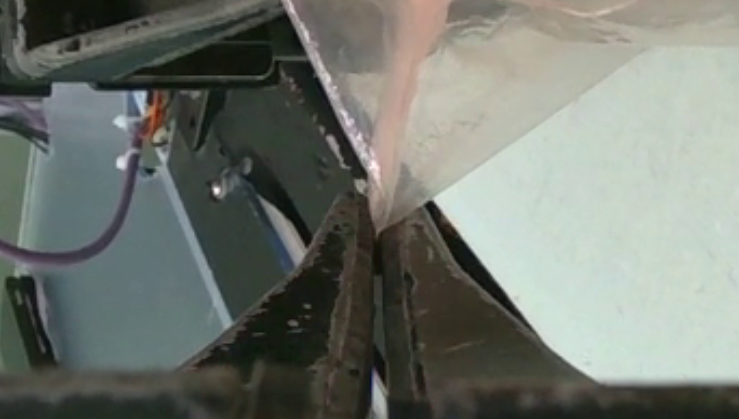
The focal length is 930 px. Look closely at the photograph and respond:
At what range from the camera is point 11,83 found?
29.2cm

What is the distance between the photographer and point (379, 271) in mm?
111

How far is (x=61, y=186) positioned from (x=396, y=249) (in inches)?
27.70

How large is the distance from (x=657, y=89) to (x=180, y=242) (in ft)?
1.117

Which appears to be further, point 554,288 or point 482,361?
point 554,288

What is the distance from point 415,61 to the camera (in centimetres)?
13.2

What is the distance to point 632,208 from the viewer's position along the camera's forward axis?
0.719 feet

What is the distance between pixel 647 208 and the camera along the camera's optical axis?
8.44 inches

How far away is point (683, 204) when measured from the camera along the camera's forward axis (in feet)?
0.672

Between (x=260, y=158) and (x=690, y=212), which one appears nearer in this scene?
(x=690, y=212)

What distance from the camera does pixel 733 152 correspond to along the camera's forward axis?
0.630 feet

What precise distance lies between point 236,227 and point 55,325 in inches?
16.76

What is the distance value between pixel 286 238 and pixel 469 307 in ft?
0.956

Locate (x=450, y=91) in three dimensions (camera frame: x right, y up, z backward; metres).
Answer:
(0.012, 0.017, -0.134)

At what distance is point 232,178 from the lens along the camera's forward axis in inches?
16.77

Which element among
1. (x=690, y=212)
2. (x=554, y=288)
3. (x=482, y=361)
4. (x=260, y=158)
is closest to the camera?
(x=482, y=361)

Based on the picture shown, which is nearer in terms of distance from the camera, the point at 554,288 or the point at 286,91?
the point at 554,288

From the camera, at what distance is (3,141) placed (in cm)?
84.6

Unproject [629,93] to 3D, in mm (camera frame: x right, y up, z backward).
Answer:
(61, 27, -217)

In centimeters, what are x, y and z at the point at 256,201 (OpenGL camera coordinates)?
(-5.0, 0.4, -41.1)

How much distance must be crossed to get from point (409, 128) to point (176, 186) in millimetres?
390

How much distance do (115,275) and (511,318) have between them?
0.562m

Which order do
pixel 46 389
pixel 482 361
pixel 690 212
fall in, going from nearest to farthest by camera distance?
pixel 46 389 < pixel 482 361 < pixel 690 212
